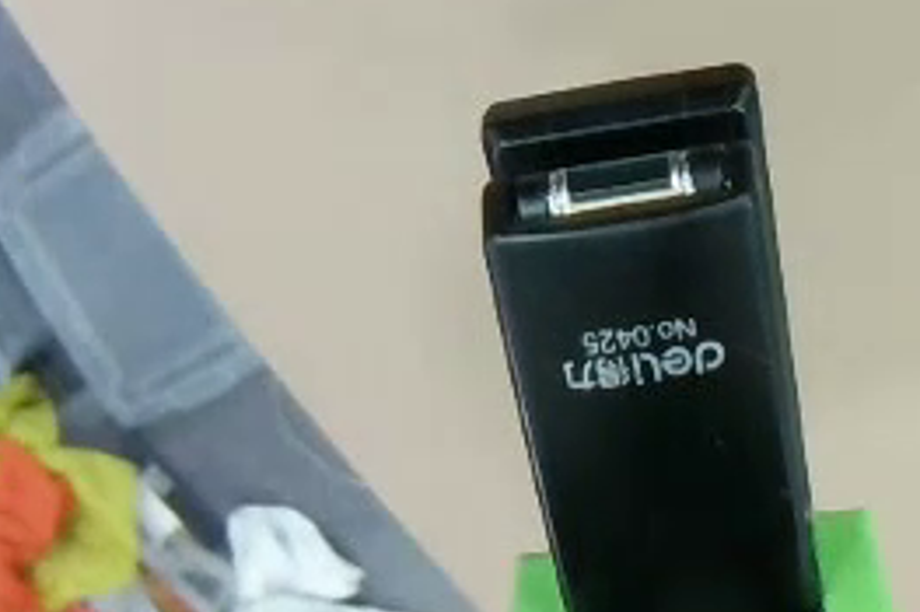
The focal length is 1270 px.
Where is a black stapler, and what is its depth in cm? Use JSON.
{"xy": [648, 442], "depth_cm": 12.8}
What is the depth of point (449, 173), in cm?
48.1
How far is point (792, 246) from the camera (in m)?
0.491
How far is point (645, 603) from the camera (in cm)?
13.2
